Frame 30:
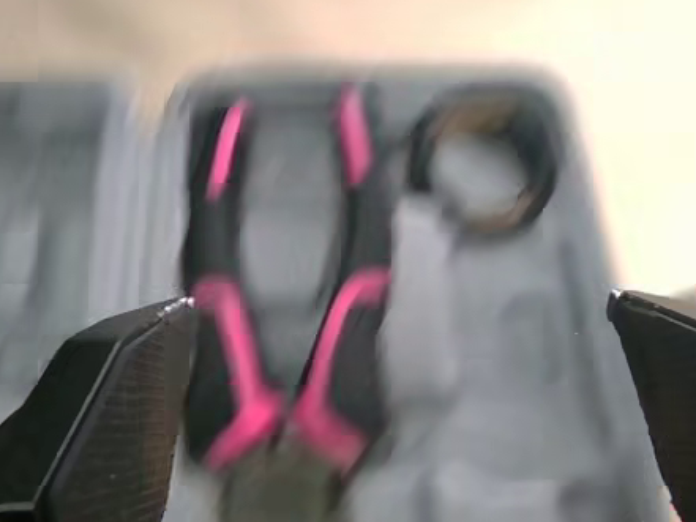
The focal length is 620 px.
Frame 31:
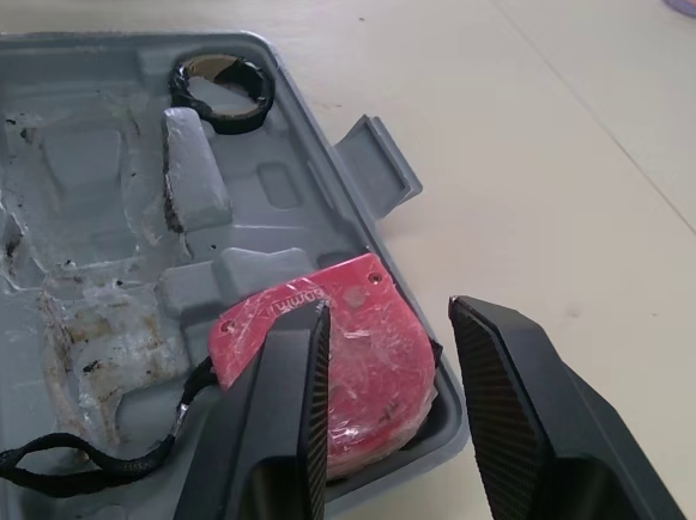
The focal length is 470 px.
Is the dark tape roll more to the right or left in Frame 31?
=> left
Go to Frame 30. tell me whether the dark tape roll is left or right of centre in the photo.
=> right
